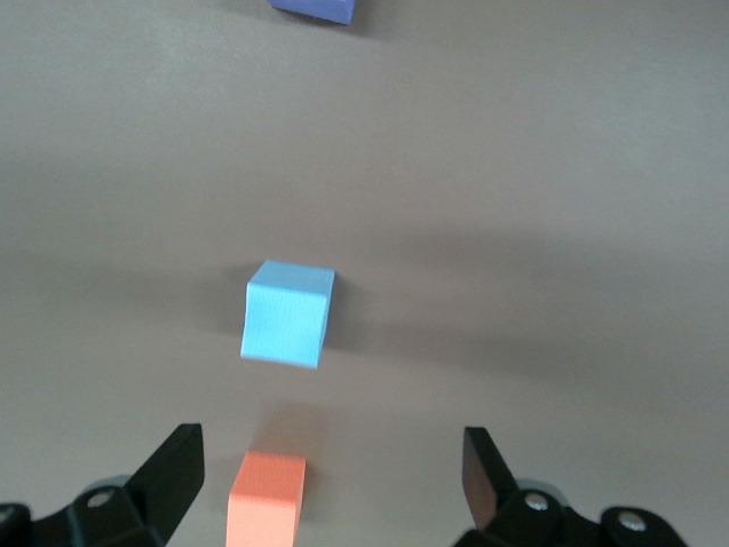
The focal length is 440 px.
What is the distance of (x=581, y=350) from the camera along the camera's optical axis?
0.403 meters

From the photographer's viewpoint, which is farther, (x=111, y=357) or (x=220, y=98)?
(x=111, y=357)

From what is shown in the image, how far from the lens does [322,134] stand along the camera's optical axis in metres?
0.349

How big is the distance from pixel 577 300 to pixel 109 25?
17.12 inches

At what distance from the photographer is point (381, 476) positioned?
17.56 inches

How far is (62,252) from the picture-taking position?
379mm

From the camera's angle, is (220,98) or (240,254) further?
(240,254)

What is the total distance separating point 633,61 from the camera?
0.331m

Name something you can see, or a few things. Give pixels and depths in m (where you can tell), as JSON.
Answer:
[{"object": "purple block", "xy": [315, 9]}, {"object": "blue block", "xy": [286, 314], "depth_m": 0.326}]

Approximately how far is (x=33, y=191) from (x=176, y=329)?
161 millimetres

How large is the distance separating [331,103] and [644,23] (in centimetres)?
23.9

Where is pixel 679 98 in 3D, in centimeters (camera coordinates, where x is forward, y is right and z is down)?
(33.9, 24.4, -13.5)

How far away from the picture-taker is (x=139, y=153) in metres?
0.354

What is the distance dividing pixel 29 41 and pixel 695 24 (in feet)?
1.623

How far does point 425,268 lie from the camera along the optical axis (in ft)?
1.249

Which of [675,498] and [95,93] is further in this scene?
[675,498]

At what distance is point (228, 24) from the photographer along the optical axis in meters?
0.326

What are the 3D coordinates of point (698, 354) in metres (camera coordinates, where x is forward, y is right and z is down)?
(0.403, 0.309, 0.075)
